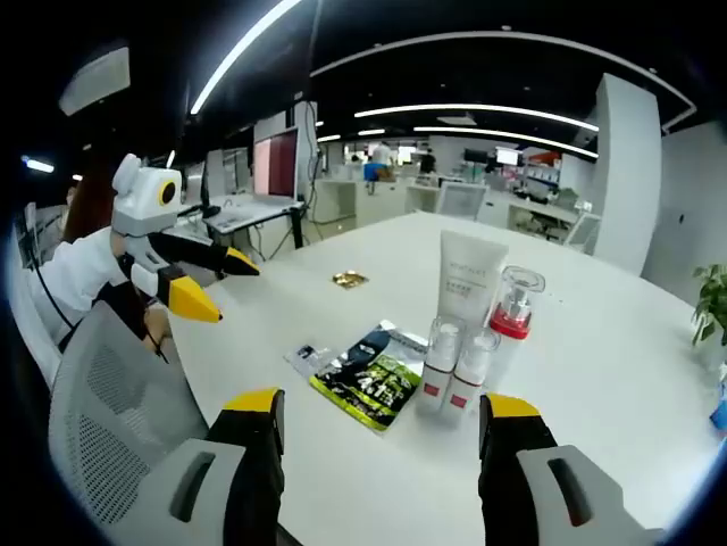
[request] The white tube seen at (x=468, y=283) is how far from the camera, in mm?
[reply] Looks like 195 mm.
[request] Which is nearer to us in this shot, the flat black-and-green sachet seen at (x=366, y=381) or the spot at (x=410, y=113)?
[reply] Going with the flat black-and-green sachet seen at (x=366, y=381).
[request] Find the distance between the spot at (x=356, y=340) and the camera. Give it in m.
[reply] Approximately 0.352 m.
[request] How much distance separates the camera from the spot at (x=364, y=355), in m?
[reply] It's 0.319 m away.
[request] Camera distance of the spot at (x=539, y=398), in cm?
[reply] It's 23.4 cm away.
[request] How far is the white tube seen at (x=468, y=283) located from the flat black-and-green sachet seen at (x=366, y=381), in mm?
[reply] Approximately 173 mm.
